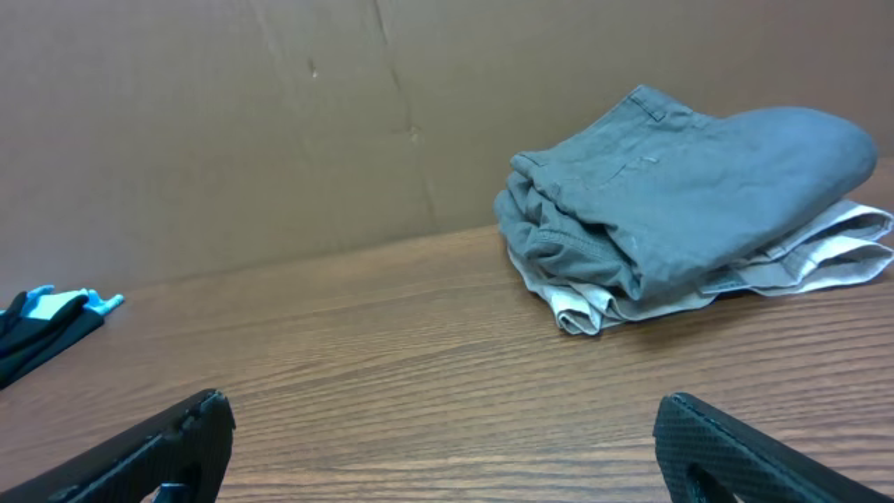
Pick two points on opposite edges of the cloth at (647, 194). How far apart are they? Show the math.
Actual size ≈ 28.6 cm
Edges: (525, 259), (810, 109)
Size in pixels = √((810 - 525)² + (259 - 109)²) = 322 px
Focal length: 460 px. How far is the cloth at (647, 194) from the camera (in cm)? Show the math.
Depth = focal length × actual size / size in pixels = 460 × 28.6 / 322 = 40.9 cm
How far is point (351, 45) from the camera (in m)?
0.557
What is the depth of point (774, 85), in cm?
55.2
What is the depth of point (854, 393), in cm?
28.1
